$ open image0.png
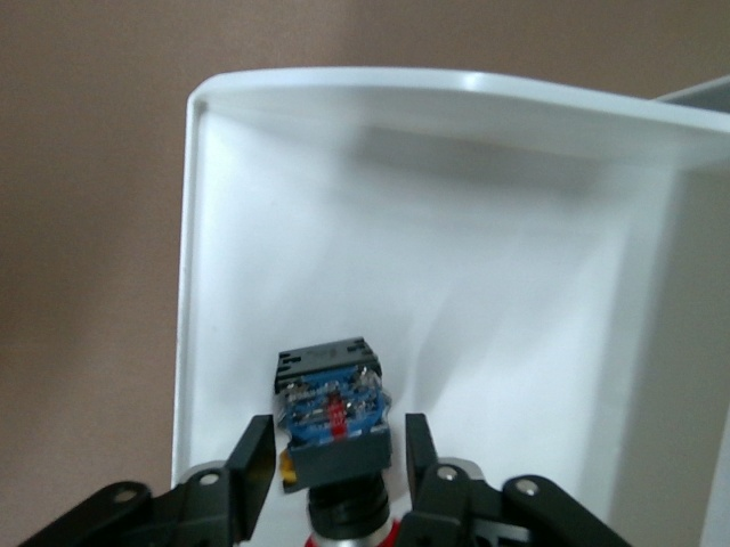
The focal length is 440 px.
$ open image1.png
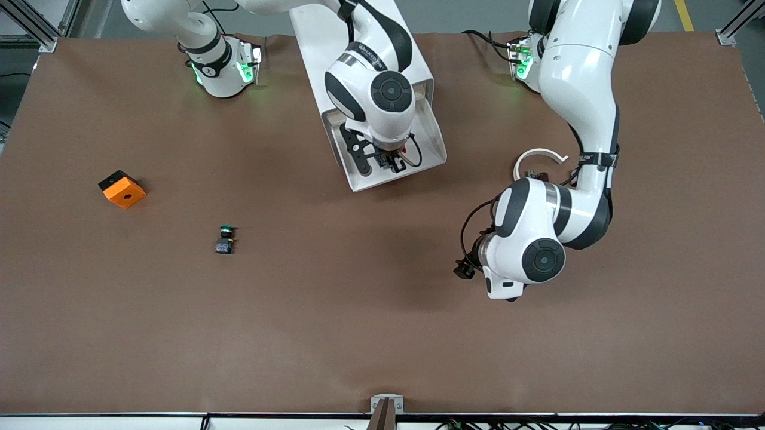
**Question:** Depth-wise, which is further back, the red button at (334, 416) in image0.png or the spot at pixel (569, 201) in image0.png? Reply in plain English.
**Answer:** The spot at pixel (569, 201) in image0.png, it's more distant.

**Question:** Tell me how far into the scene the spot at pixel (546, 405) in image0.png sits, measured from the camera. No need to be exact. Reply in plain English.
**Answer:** Roughly 0.20 m from the viewpoint.

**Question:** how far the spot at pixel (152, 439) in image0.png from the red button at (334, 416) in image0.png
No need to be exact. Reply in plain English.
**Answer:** approx 0.24 m

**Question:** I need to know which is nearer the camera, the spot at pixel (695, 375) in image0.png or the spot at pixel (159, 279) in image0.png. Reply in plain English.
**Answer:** The spot at pixel (695, 375) in image0.png.

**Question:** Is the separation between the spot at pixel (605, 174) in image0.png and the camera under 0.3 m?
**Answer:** yes

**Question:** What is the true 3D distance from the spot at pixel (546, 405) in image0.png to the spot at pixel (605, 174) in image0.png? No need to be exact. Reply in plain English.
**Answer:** They're about 0.10 m apart.

